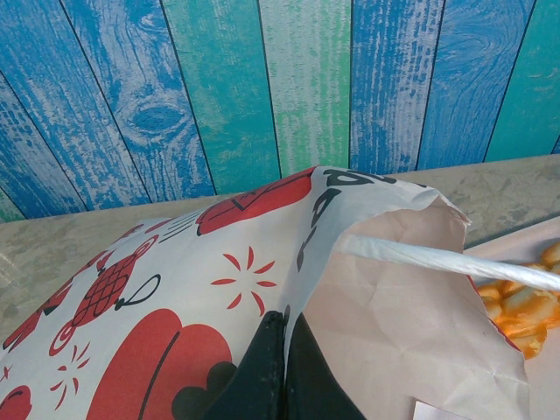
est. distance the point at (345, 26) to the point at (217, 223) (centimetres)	29.9
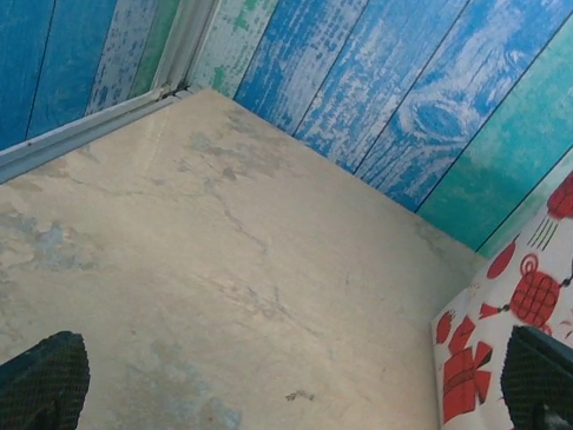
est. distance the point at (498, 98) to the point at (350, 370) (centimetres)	36.0
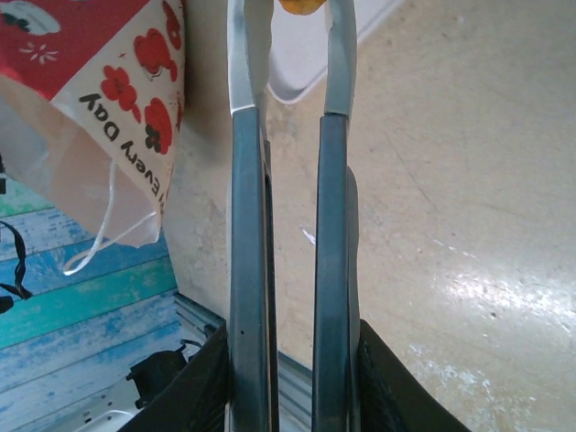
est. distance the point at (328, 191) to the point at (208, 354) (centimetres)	4.4
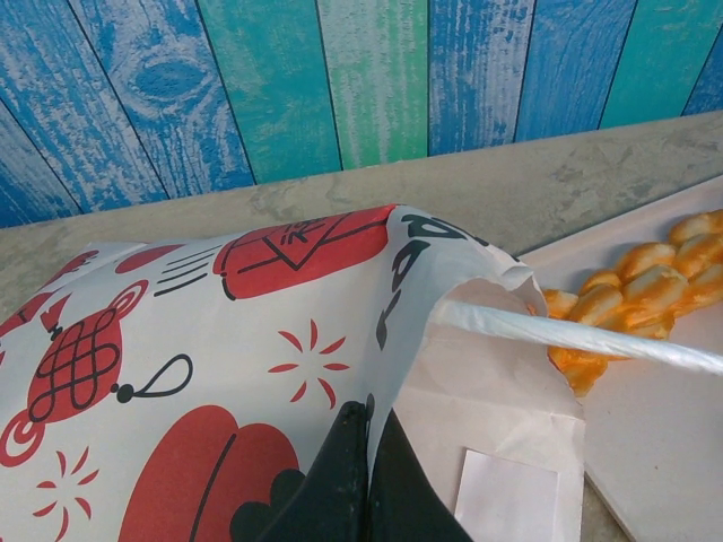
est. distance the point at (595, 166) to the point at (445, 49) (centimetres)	18.2
